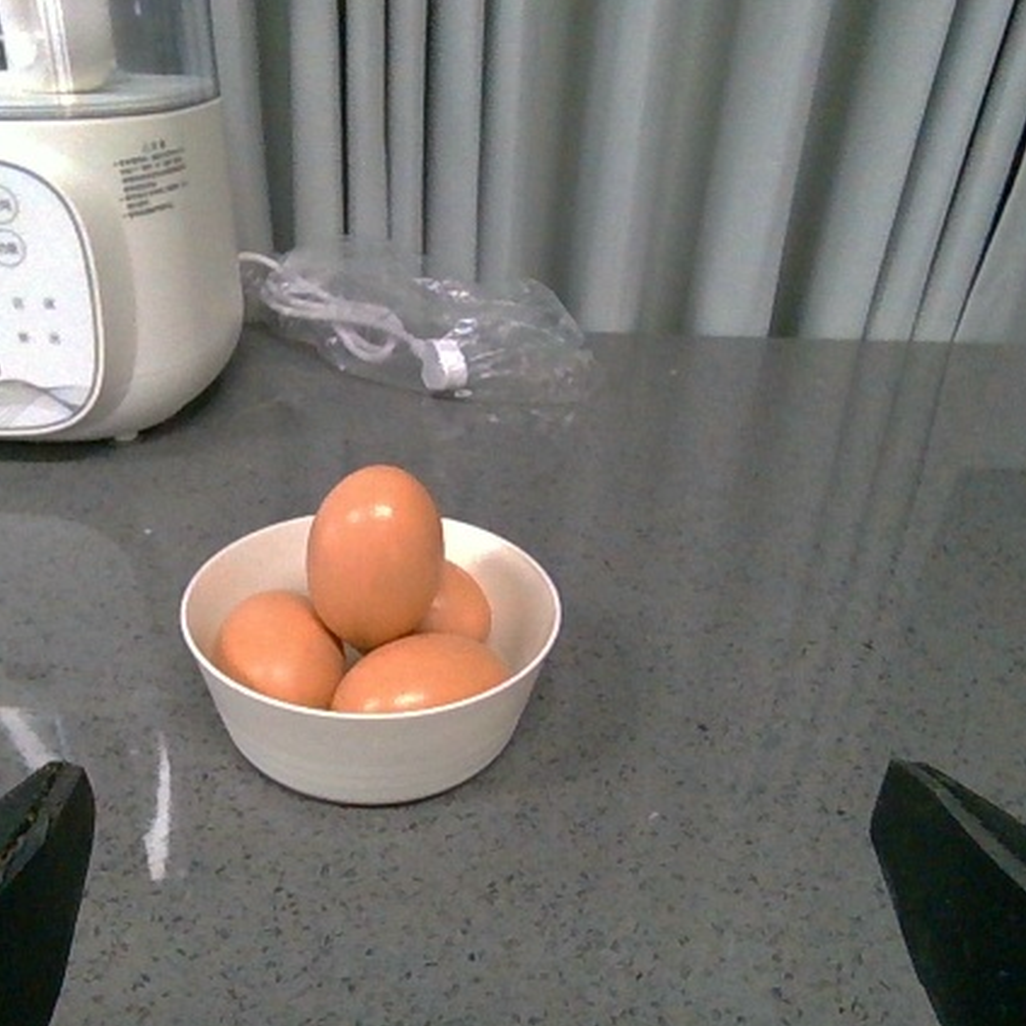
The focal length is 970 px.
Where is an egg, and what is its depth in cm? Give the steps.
Position in the image: (376, 531)
Endpoints: (373, 465), (373, 647)
Size in pixels = 647 − 465 = 182 px
Real size ≈ 5.6 cm
Depth = focal length × real size / size in pixels = 970 × 5.6 / 182 = 29.8 cm
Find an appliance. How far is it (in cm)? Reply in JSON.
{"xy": [10, 199], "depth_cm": 42.7}
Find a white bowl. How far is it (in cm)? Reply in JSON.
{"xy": [332, 756], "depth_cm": 27.1}
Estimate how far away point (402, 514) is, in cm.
28.7
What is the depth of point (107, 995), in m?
0.236
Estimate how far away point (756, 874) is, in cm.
27.0
